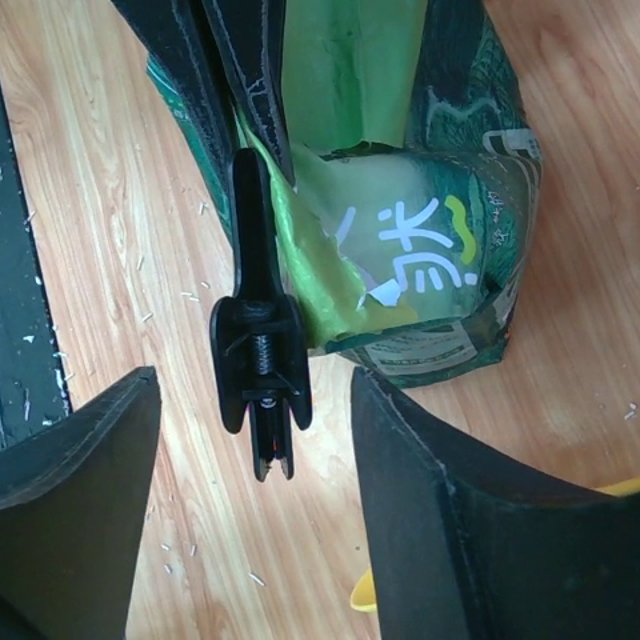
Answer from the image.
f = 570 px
From the jaws, how far left or right is the black clip near 262,372 (cm)? Answer in JSON. Positive means right. Answer: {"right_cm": 0.8}
how far away is the black clip near 262,372 from the camera in this shot
Give it in cm. Answer in JSON. Answer: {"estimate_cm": 14.3}
